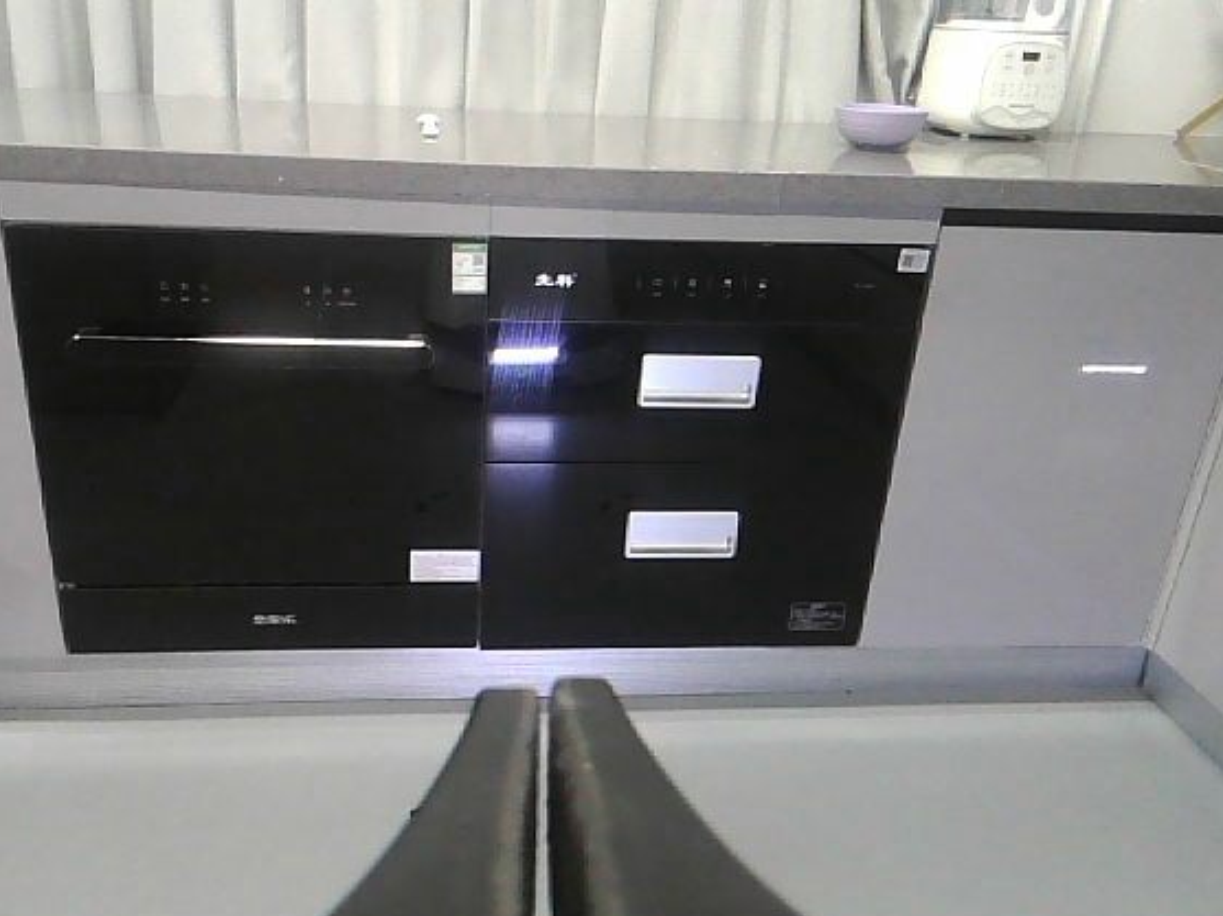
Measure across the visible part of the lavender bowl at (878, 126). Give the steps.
Actual size ~ 11.4 cm
Edge pixels: (839, 126), (923, 126)
Apparent size = 923 - 839 = 84 px
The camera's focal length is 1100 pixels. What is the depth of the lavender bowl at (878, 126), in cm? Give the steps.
Distance from the camera = focal length * actual size / apparent size = 1100 * 11.4 / 84 = 149.3 cm
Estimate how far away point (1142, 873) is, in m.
1.475
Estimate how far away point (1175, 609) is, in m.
1.676
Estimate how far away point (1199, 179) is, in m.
1.477
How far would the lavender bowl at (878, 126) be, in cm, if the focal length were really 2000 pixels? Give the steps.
Distance from the camera = focal length * actual size / apparent size = 2000 * 11.4 / 84 = 271.4 cm
